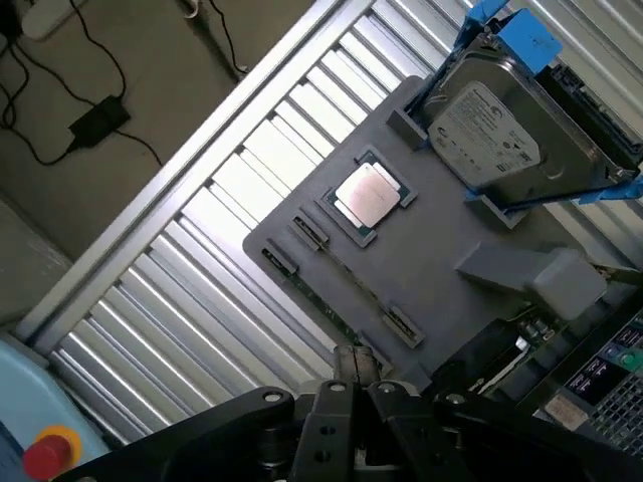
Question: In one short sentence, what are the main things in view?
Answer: A hard drive, a processor chip and thin circuit boards sit in grey holders on a slatted metal surface, with a black gripper, cables and a red button around them.

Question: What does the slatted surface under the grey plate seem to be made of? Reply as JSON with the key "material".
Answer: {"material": "metal"}

Question: distance the processor chip seen at column 368, row 194 and the power adapter seen at column 97, row 118
Answer: 118.0 cm

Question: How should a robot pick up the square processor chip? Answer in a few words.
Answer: Gently, by its edges.

